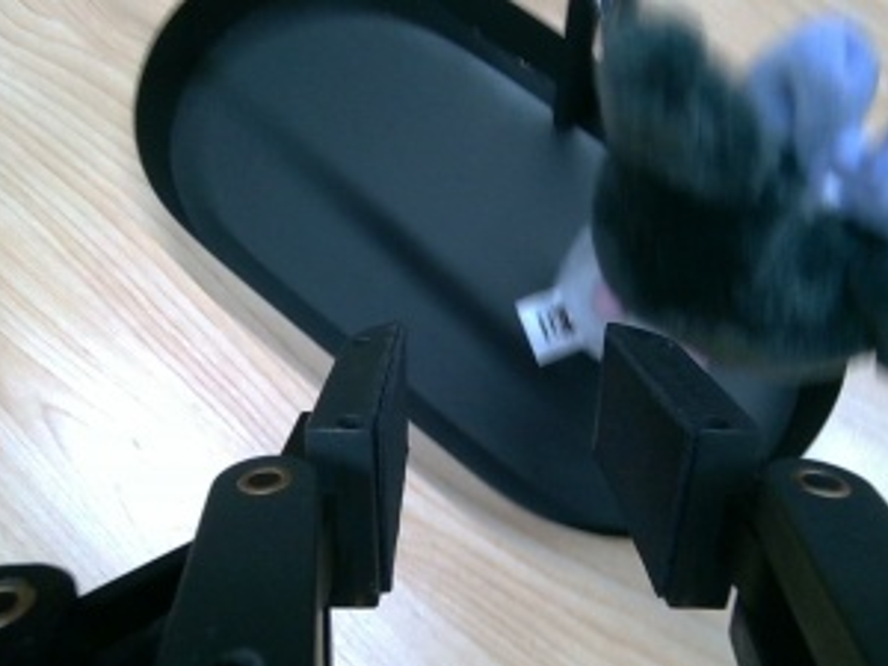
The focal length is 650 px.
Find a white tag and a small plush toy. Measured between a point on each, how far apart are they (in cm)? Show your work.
White tag: pixel (552, 330), depth ≈ 25.3 cm
Small plush toy: pixel (759, 211), depth ≈ 12.1 cm
Gap across the image ≈ 2.5 cm
Depth gap = 25.3 - 12.1 = 13.2 cm
Straight-line distance = √(gap across the image² + depth gap²) = √(2.5² + 13.2²) = 13.4 cm
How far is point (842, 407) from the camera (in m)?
0.247
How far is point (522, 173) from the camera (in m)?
0.272
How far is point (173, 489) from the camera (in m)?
0.250
